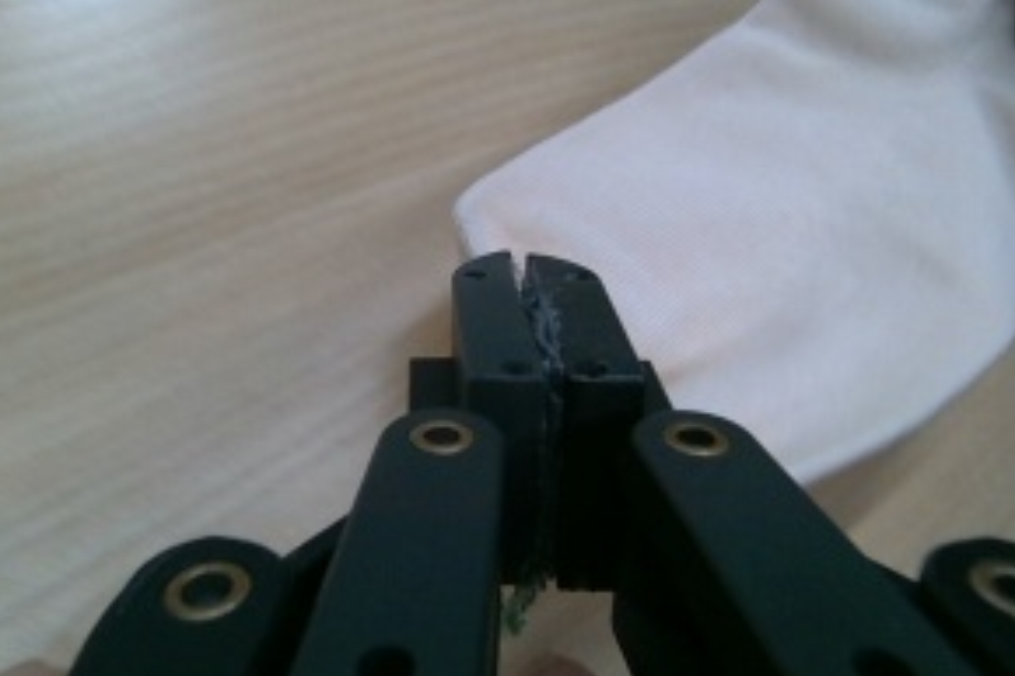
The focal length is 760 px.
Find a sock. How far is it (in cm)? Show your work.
Pixel: (824, 201)
Endpoints: (743, 20), (993, 358)
Size in the image = √((993 − 743)² + (358 − 20)²) = 420 px
Physical size ≈ 8.7 cm
Depth = focal length × physical size / size in the image = 760 × 8.7 / 420 = 15.7 cm
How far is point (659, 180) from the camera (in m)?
0.15
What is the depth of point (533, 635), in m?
0.11
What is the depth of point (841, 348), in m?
0.13
